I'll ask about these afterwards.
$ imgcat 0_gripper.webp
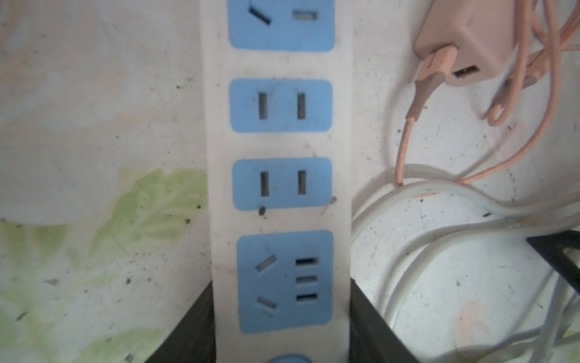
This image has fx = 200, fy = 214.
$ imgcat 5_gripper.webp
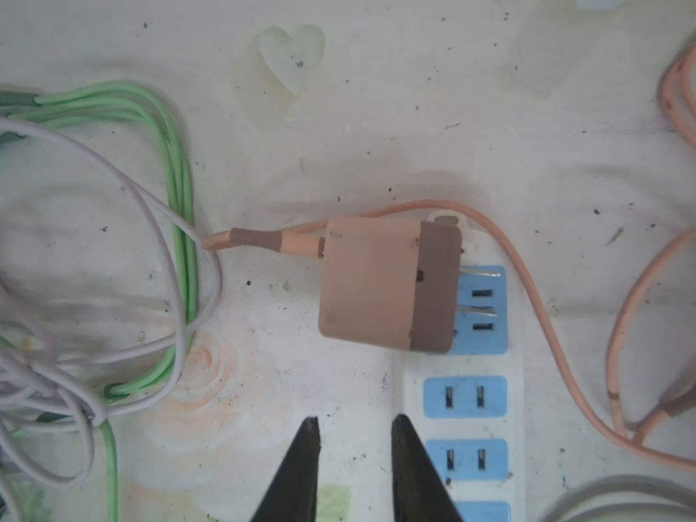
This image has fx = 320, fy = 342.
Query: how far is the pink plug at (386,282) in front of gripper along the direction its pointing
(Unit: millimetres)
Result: 29
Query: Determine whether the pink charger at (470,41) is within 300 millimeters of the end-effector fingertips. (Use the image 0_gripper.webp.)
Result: Yes.
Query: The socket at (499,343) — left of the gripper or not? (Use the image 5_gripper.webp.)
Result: No.
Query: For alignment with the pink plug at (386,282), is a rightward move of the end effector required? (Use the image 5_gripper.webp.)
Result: Yes.
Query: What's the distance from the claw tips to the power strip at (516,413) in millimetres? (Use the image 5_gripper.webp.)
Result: 75
